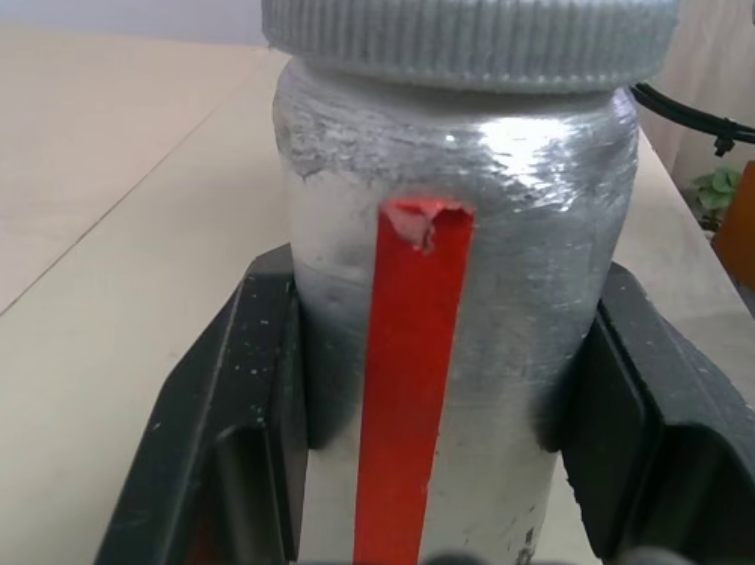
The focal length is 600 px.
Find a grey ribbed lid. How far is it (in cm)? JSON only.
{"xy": [422, 17], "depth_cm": 5.4}
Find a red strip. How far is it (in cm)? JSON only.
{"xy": [422, 234], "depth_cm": 5.8}
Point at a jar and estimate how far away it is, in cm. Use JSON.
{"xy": [460, 77], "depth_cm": 5.5}
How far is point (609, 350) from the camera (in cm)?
6.8
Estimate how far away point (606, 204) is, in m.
0.063
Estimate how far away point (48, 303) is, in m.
0.275
